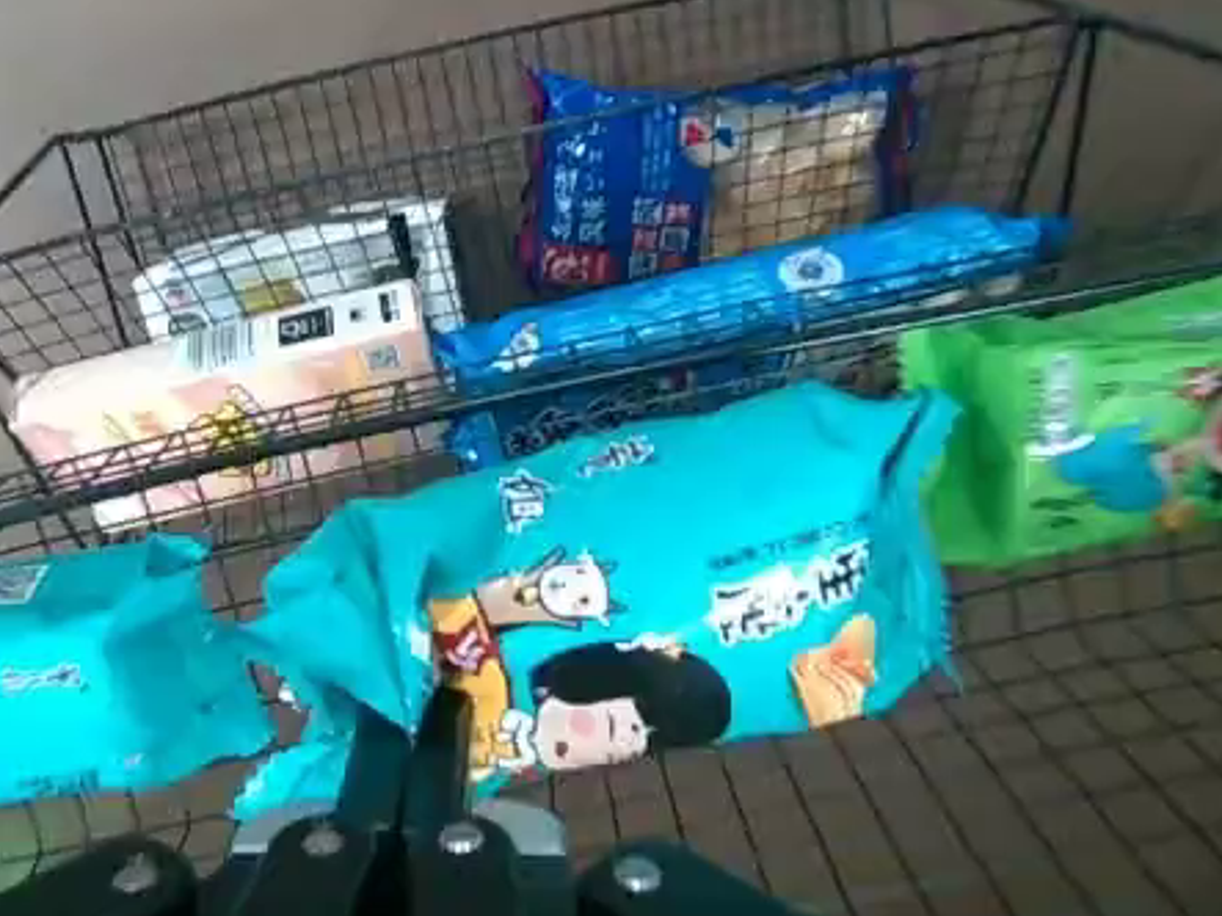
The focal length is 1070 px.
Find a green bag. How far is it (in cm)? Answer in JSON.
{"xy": [1168, 409], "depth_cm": 20.1}
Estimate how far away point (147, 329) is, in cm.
53.7
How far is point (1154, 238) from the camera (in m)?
0.24
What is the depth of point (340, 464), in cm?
46.4
